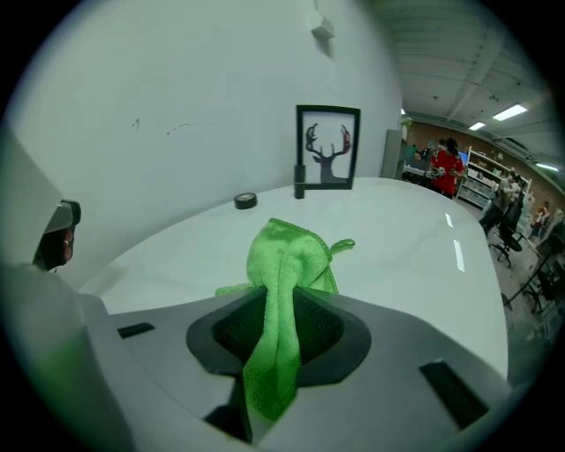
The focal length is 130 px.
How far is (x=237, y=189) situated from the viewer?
31.3 centimetres

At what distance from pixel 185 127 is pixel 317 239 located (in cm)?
30.3

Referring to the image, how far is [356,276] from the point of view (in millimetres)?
126

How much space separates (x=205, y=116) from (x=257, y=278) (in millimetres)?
307

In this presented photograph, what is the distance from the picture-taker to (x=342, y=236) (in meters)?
0.182

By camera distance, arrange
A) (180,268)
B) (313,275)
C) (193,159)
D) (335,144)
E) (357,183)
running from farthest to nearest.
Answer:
(357,183), (335,144), (193,159), (180,268), (313,275)

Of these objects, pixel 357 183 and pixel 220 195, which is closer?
pixel 220 195

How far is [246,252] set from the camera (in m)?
0.166

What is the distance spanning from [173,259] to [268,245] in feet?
0.487

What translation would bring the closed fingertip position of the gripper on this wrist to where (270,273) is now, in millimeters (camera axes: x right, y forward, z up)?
(-3, 2, 12)

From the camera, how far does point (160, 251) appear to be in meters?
0.170

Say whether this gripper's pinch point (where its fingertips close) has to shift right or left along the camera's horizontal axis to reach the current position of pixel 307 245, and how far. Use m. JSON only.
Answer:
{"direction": "right", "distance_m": 0.029}

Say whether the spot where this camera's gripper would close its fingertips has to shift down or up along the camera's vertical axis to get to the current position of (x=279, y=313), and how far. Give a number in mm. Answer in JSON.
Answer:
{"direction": "down", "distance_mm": 19}

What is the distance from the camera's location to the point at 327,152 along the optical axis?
0.944 ft

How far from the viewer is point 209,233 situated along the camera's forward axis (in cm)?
20.4

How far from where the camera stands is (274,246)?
0.123 m

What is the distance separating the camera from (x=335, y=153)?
0.943 feet

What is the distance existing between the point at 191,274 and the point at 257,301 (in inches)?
4.12

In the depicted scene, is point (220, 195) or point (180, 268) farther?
point (220, 195)

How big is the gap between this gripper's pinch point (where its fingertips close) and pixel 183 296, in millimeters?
103

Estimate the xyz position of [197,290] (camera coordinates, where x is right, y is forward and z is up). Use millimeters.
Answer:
(-91, 120, -71)

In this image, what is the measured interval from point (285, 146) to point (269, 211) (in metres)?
0.220

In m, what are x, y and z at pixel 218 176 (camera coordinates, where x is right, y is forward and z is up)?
(-0.144, 0.272, 0.108)

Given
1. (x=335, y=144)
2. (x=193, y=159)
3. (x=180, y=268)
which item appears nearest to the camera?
(x=180, y=268)

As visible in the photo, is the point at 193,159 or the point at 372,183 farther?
the point at 372,183

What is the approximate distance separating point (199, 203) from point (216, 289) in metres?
0.217

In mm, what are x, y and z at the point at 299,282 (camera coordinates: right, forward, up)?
(14, 106, -49)
